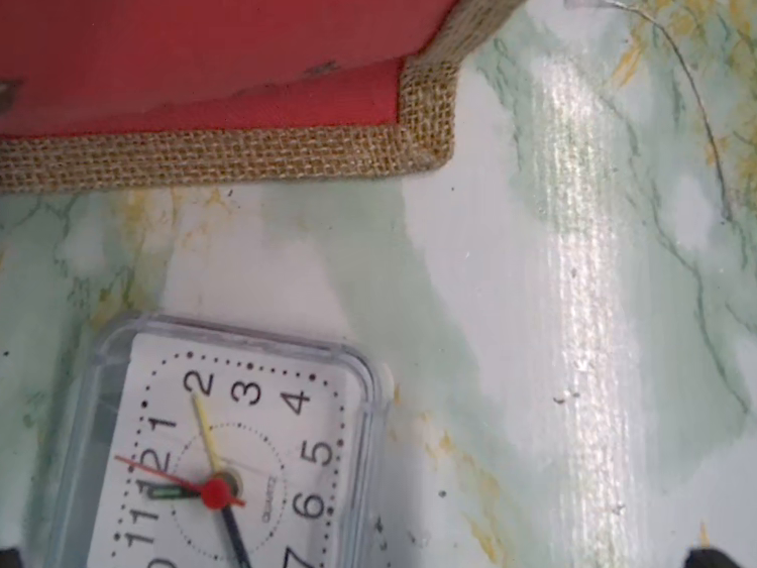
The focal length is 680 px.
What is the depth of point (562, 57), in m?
0.177
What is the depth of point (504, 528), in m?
0.153
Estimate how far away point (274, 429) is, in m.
0.132
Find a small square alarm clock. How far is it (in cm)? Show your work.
Pixel: (208, 536)
Edge pixels: (59, 483), (363, 533)
Span in the image = sqrt((363 - 59)^2 + (533 - 483)^2) = 308 px
Real span ≈ 5.9 cm
Depth = focal length * real span / span in the image = 680 * 5.9 / 308 = 13.0 cm
